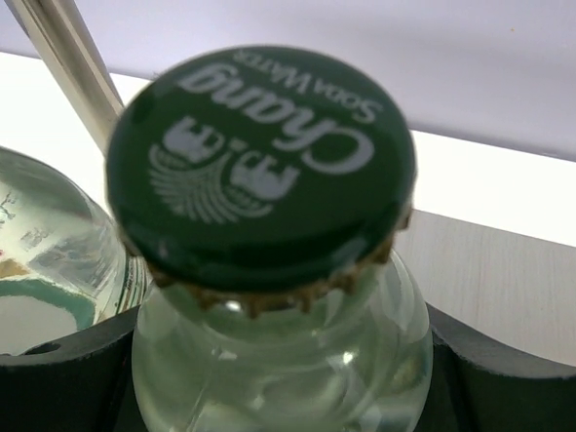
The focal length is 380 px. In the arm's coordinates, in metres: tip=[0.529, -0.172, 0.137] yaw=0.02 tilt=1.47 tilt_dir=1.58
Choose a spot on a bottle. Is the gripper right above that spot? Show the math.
Bottle: pixel (313, 373)
Going straight down, the gripper lands at: (293, 328)
Offset right in the picture: about 0.004 m
Offset up in the picture: about -0.049 m
Picture right, in the arm's axes = (cos(yaw), sin(yaw)) = (cos(0.02), sin(0.02)) = (1.000, 0.020)
Picture up, in the arm's axes = (-sin(yaw), cos(yaw)) = (-0.020, 1.000)
Move = offset right * picture right + offset up * picture up = 0.004 * (1.000, 0.020) + (-0.049) * (-0.020, 1.000) = (0.005, -0.049) m
Target = tip + move = (0.529, -0.172) + (0.005, -0.049) = (0.534, -0.221) m
Distance to move = sqrt(0.005^2 + (-0.049)^2) = 0.049 m
Lined up (within 0.02 m)? 0.049 >= 0.02, so no
